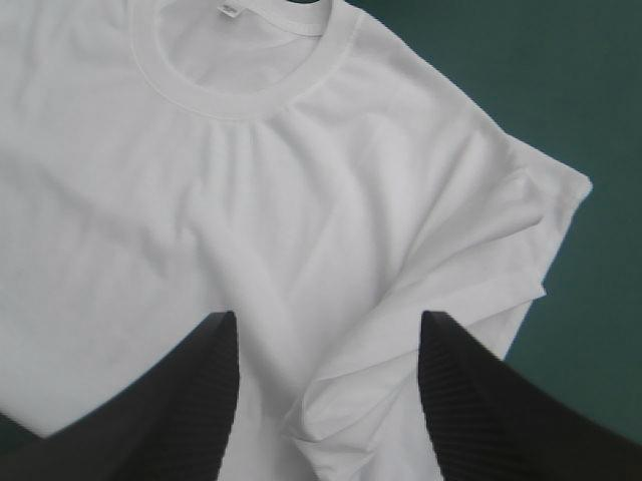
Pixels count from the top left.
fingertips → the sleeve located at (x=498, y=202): 258 millimetres
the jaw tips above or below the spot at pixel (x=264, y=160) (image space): below
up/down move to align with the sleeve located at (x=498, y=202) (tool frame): down: 40 millimetres
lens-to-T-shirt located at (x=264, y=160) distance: 356 millimetres
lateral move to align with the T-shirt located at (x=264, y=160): left: 42 millimetres
